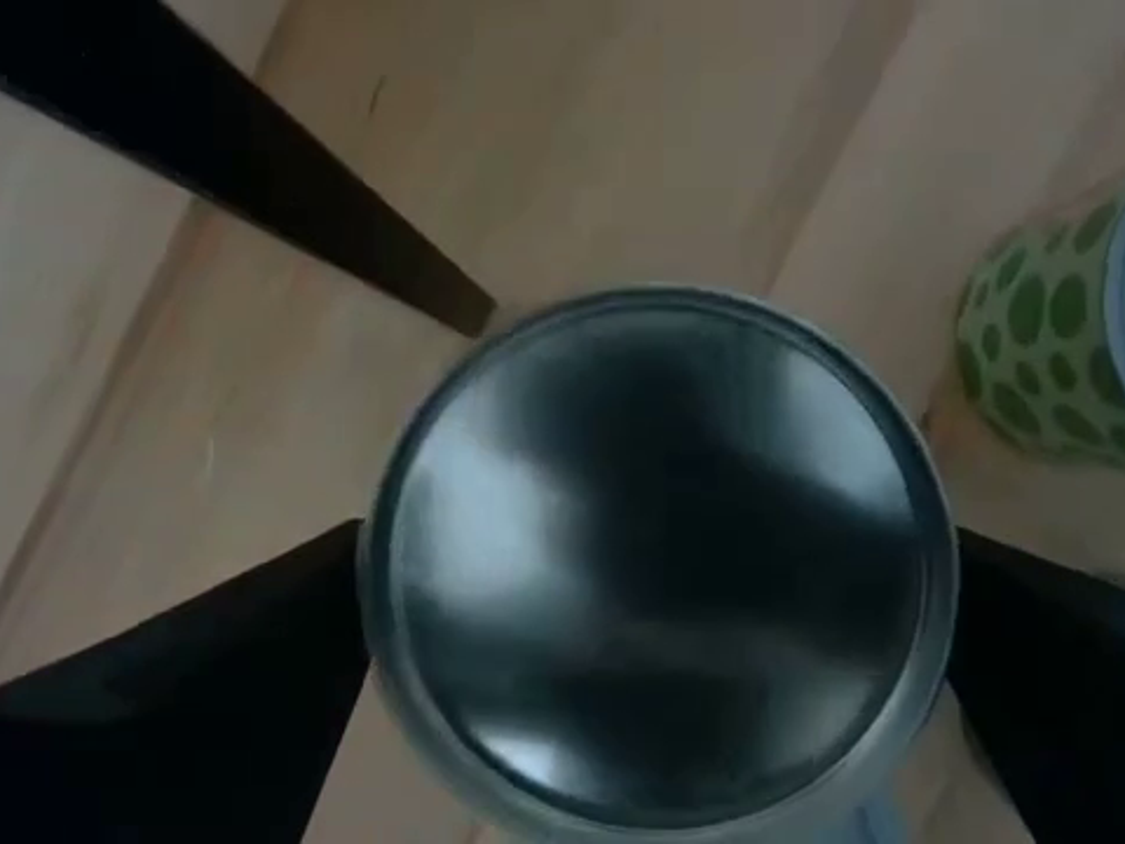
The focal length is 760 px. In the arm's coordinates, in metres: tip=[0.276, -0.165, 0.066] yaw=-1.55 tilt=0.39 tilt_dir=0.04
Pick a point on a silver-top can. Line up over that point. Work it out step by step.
Silver-top can: pixel (659, 552)
Going straight down, the gripper lands at: (663, 561)
Error right in the image ≈ -0.003 m
Error up in the image ≈ 0.004 m
Image right, in the arm's axes = (cos(yaw), sin(yaw)) = (cos(-1.55), sin(-1.55)) = (0.021, -1.000)
Image up, in the arm's axes = (-sin(yaw), cos(yaw)) = (1.000, 0.021)
Move = error right · image right + error up · image up = -0.003 · (0.021, -1.000) + 0.004 · (1.000, 0.021) = (0.004, 0.003) m
New position = tip + move = (0.276, -0.165) + (0.004, 0.003) = (0.280, -0.162) m
Length of the move = √(0.004² + 0.003²) = 0.005 m
Lined up before moving (within 0.02 m)? 0.005 < 0.02, so yes
